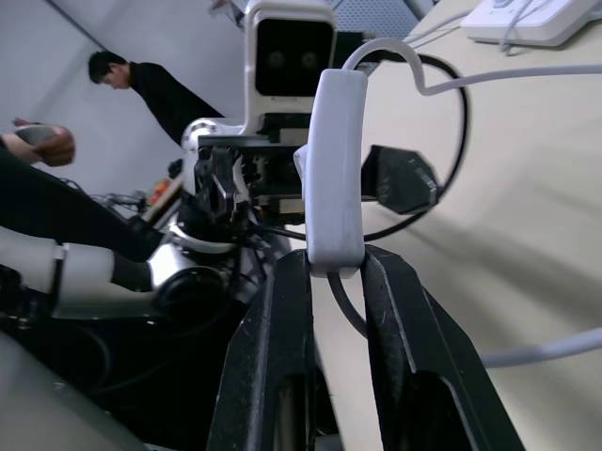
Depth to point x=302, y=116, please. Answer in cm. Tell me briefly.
Roughly 20.1cm from the viewpoint.
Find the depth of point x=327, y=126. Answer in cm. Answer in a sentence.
The camera is 9.4cm from point x=327, y=126.
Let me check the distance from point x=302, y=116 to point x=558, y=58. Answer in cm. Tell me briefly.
~27.9cm
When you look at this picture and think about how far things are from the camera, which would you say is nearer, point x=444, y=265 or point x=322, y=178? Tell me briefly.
Point x=322, y=178, by the look of it.
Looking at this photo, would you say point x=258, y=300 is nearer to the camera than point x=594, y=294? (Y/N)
Y.
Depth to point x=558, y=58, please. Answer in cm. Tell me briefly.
Approximately 32.8cm.
